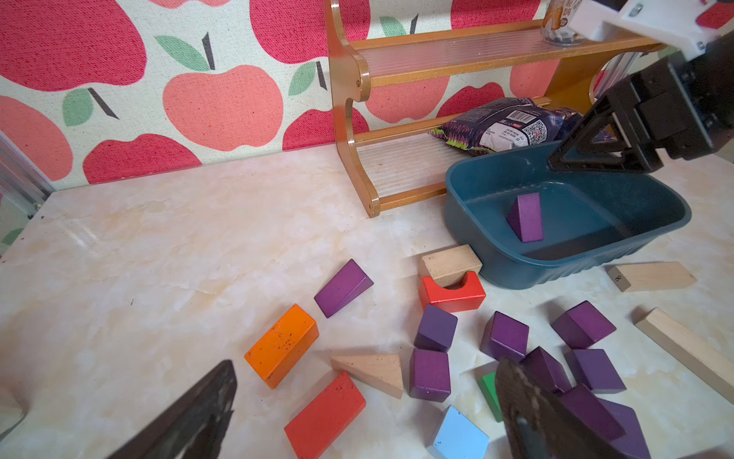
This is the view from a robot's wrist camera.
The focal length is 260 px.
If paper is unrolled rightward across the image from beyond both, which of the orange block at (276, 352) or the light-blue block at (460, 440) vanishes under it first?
the orange block
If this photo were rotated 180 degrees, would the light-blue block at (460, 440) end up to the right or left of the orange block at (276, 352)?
left
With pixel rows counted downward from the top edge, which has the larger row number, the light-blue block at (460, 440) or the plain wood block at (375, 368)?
the light-blue block
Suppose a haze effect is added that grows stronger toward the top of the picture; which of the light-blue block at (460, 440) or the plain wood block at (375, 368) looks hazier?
the plain wood block
